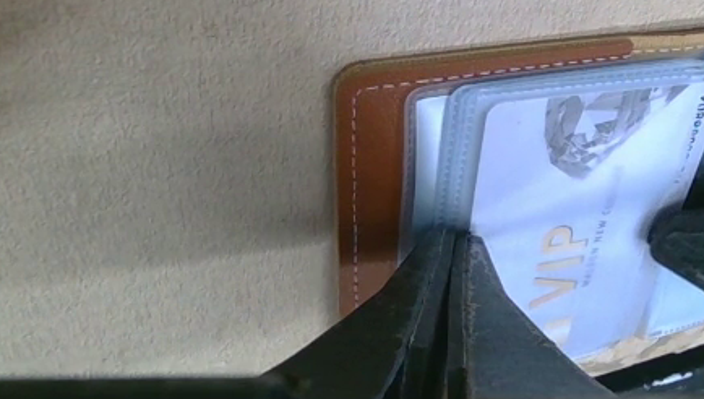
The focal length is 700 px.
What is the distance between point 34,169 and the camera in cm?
12.0

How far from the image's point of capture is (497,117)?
12.8 centimetres

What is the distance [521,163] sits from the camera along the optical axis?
0.449 feet

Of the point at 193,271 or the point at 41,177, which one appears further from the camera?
the point at 193,271

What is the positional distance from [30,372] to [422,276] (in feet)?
0.288

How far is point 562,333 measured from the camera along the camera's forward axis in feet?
0.598

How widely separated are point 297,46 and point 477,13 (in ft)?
0.101

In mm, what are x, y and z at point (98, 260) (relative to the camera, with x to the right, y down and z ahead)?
(-45, 10, 138)

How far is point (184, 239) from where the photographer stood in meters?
0.140

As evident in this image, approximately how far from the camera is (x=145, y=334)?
0.158m

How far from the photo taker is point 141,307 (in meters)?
0.151

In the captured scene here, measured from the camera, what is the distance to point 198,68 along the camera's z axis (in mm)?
113

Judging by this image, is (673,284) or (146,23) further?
(673,284)

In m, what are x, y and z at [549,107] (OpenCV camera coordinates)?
(0.038, -0.017, 0.129)

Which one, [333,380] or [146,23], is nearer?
[333,380]

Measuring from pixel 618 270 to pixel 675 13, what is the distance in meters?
0.070

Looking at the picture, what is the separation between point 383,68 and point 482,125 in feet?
0.075

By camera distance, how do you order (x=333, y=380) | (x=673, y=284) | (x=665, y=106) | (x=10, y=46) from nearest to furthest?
(x=333, y=380) → (x=10, y=46) → (x=665, y=106) → (x=673, y=284)

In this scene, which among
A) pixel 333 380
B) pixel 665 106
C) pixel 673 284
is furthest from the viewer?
pixel 673 284

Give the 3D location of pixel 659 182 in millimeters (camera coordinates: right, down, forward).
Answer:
(70, -3, 150)

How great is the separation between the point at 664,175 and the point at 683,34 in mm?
34

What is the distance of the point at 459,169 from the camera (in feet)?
0.443
